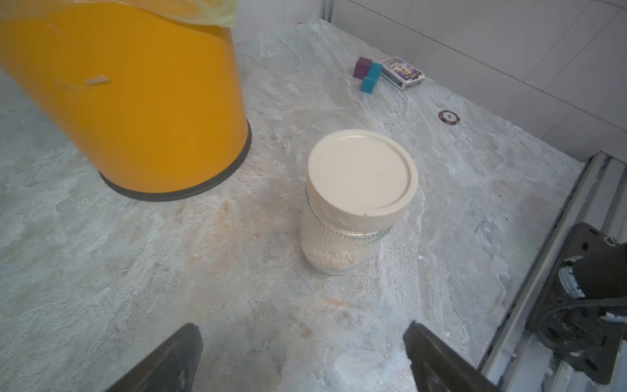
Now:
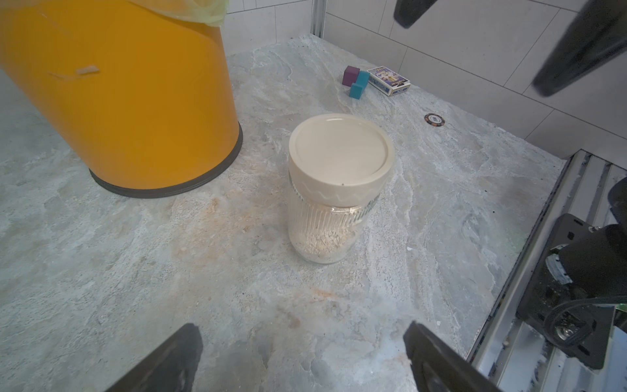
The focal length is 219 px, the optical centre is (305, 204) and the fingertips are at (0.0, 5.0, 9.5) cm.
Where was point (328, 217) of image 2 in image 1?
[345, 238]
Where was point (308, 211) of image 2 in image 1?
[325, 230]
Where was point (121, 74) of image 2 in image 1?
[133, 83]
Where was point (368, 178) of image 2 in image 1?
[390, 207]
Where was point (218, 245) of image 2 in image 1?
[230, 251]
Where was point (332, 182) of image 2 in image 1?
[354, 211]
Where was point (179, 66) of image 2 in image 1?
[192, 71]
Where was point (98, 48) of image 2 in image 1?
[109, 58]
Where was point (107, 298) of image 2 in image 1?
[124, 305]
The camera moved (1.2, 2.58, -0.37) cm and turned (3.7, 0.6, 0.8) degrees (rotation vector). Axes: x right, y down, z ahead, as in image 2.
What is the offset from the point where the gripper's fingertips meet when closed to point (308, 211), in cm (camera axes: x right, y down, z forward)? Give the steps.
In image 1: (325, 230)
Lens distortion: small
With the camera's turn undone = (325, 230) rotated by (-3.7, -0.6, -0.8) degrees = (323, 244)
Disparity in y = 244 - 211 = 33 px
Pixels from centre = 244 - 204 = 40 px
Depth = (focal length · move down - pixels from centre · move ahead) / disparity = (219 · 2.58 - 40 · (-0.37)) / 33 = (565.02 - (-14.8)) / 33 = 579.82 / 33 = 17.6 cm
Right of the camera = (x - centre x) · depth / focal length = (308 - 305) · 17.6 / 219 = 0.2 cm
Down from the camera = (y - centre y) · depth / focal length = (211 - 204) · 17.6 / 219 = 0.6 cm
From the fingertips = (right, down, depth) - fingertips = (0.2, 0.6, 17.6) - (0.0, 5.0, 9.5) = (0.2, -4.4, 8.1) cm
Would the fingertips close on that exact spot? no
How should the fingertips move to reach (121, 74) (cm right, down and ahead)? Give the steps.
In image 1: (133, 83)
Lens distortion: small
With the camera's turn undone = (133, 83) rotated by (-3.7, -0.6, -0.8) degrees = (133, 102)
Disparity in y = 102 - 74 = 28 px
Pixels from centre = 102 - 204 = -102 px
Depth = (focal length · move down - pixels from centre · move ahead) / disparity = (219 · 2.58 - (-102) · (-0.37)) / 28 = (565.02 - 37.74) / 28 = 527.28 / 28 = 18.8 cm
Right of the camera ≈ -15.7 cm
Down from the camera ≈ -10.5 cm
From the fingertips = (right, down, depth) - fingertips = (-15.7, -10.5, 18.8) - (0.0, 5.0, 9.5) = (-15.7, -15.5, 9.3) cm
Would the fingertips close on that exact spot? no
